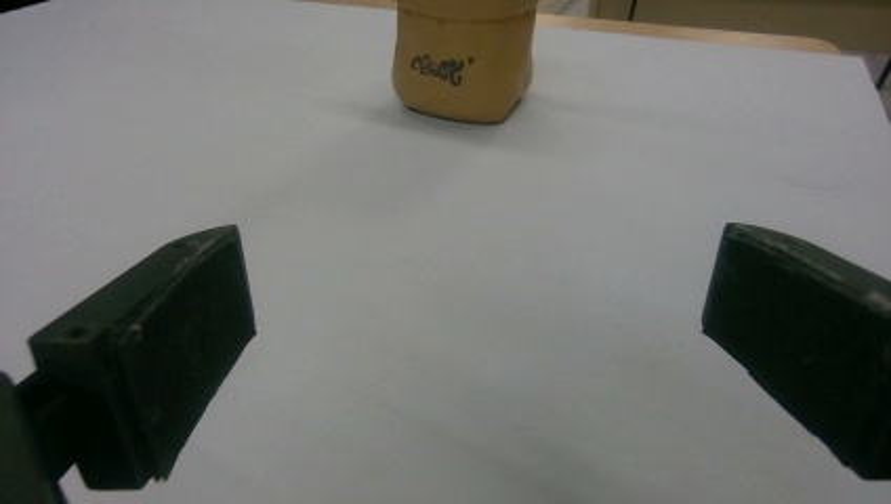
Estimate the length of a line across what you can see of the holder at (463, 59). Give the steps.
Physical size ~ 8.0 cm
Opposite edges: (393, 54), (531, 63)
Size in pixels = sqrt((531 - 393)**2 + (63 - 54)**2) = 138 px
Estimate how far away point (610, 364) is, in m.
0.145
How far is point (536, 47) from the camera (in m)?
0.353
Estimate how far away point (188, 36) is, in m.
0.419
